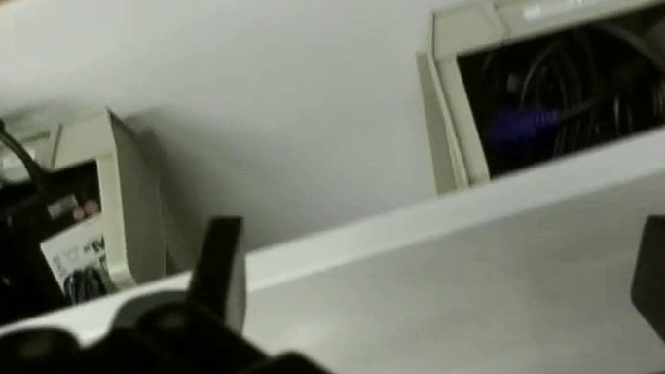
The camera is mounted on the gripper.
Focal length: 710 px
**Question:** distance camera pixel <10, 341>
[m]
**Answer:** Approx. 0.103 m

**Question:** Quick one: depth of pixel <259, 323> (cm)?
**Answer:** Approx. 27.7 cm

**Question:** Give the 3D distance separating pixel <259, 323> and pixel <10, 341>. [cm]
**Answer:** Approx. 17.8 cm

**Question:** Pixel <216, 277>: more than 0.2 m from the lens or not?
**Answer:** No

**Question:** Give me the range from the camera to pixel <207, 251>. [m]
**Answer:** Approx. 0.138 m

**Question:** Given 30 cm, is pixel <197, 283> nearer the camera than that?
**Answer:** Yes

